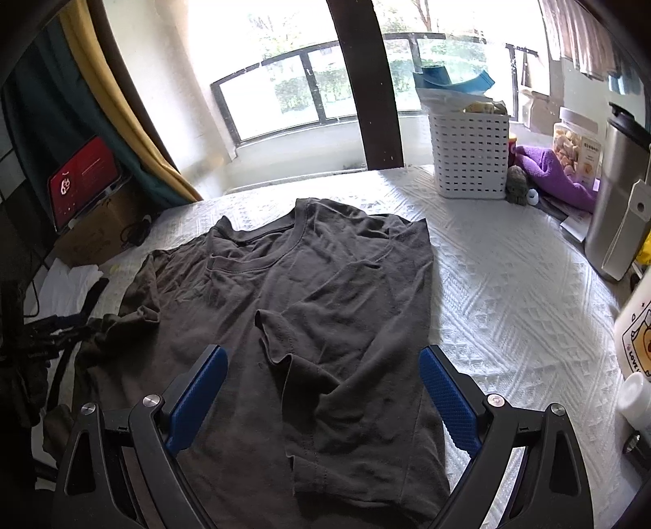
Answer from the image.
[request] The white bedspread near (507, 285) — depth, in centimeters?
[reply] approx. 17.6 centimeters
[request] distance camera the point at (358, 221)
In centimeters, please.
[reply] approx. 27.9 centimeters
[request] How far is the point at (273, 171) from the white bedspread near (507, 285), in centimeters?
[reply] approx. 196.4 centimeters
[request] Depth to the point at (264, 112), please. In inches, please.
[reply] approx. 62.1 inches
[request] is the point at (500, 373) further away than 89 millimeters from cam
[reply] yes
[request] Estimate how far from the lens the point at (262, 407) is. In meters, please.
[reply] approx. 0.166 meters
